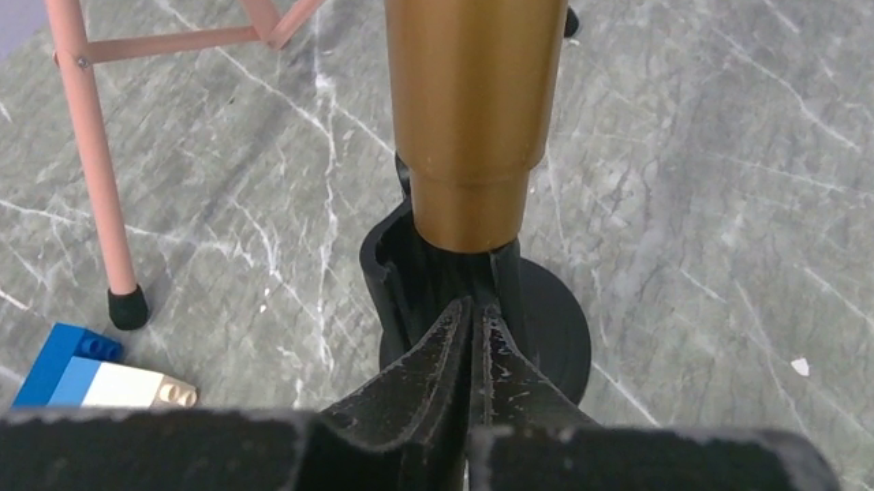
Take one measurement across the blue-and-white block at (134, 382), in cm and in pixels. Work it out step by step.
Actual size ≈ 6.3 cm
Edge pixels: (59, 382), (182, 382)
Size in pixels = 182 - 59 = 123 px
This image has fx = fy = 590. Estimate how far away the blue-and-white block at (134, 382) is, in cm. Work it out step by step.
Depth = focal length × actual size / size in pixels = 590 × 6.3 / 123 = 30.2 cm
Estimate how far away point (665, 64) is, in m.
0.410
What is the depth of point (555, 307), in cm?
32.5
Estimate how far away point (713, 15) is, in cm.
42.8
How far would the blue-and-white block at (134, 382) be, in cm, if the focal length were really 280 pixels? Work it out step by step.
Depth = focal length × actual size / size in pixels = 280 × 6.3 / 123 = 14.3 cm
